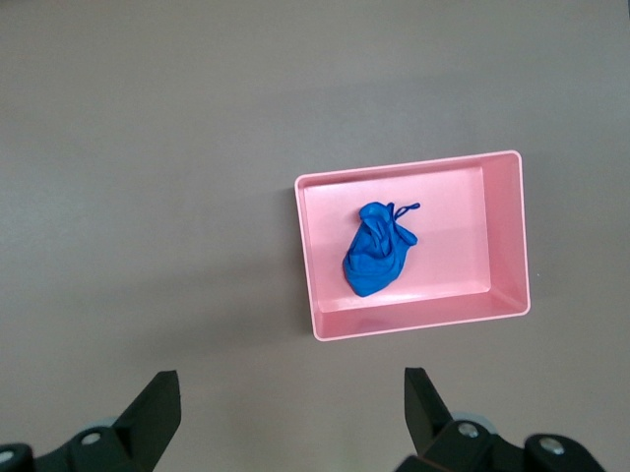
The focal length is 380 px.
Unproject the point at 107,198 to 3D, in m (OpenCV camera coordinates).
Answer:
(-0.340, -0.064, 0.614)

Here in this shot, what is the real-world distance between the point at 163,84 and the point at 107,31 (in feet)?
0.376

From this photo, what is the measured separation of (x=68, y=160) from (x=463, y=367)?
0.741m

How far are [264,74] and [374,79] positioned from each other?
17.4 centimetres

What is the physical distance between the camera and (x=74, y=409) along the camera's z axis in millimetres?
652

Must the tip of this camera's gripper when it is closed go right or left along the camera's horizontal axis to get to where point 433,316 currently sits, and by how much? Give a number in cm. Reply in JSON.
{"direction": "right", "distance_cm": 19.1}

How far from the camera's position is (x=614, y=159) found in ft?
2.036

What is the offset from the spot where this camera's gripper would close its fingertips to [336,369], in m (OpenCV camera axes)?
(0.043, 0.166, 0.488)

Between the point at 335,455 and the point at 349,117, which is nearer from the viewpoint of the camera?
the point at 349,117

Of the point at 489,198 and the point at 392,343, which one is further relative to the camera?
the point at 392,343

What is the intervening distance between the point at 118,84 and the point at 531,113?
2.162 ft

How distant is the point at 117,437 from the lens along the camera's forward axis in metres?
0.109

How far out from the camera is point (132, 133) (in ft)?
1.977

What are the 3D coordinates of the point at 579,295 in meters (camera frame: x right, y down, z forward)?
(0.448, 0.099, 0.646)

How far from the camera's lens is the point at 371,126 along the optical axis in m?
0.608

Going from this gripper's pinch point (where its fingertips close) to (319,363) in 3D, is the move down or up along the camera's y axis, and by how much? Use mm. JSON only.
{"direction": "down", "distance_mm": 156}

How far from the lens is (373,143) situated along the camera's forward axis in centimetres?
61.1

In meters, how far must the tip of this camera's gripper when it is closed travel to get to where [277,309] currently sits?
0.482

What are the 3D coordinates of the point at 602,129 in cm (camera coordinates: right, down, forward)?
(46.5, -17.7, 61.5)

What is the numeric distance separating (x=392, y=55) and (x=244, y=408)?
0.636m

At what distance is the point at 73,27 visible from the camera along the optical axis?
0.583m

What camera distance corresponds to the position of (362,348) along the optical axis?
2.129ft

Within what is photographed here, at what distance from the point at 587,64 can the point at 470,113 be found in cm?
20.2

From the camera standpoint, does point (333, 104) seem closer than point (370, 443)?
Yes

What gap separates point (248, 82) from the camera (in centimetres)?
59.7
